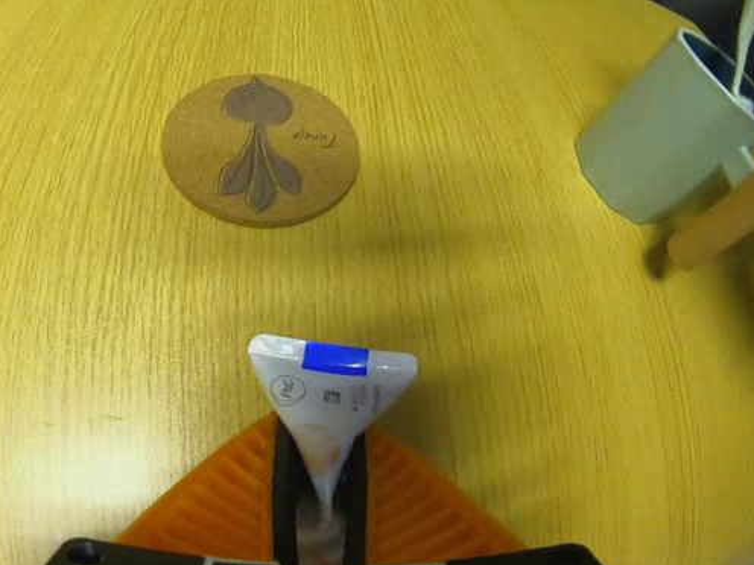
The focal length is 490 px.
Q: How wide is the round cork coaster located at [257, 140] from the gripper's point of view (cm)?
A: 8.3
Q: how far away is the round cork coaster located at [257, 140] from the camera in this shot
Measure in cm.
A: 20.1
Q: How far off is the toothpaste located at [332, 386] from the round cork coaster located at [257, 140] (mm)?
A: 125
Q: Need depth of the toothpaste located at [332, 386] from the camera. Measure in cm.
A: 12.1
